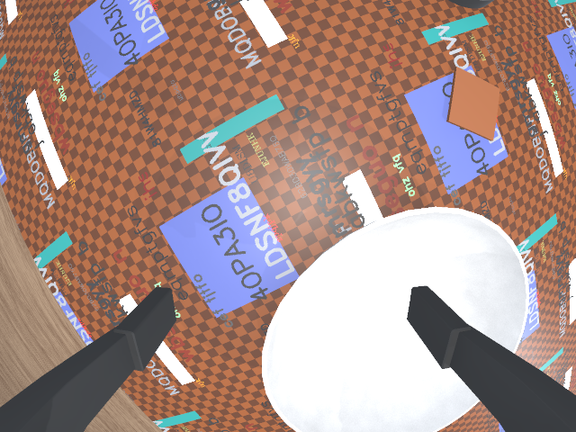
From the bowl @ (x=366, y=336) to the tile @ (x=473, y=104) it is 20.0 centimetres.
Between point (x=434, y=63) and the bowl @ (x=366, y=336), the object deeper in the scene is the bowl @ (x=366, y=336).
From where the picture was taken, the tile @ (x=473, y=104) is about 18.9 centimetres away.
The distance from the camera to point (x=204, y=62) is 18.3 centimetres.
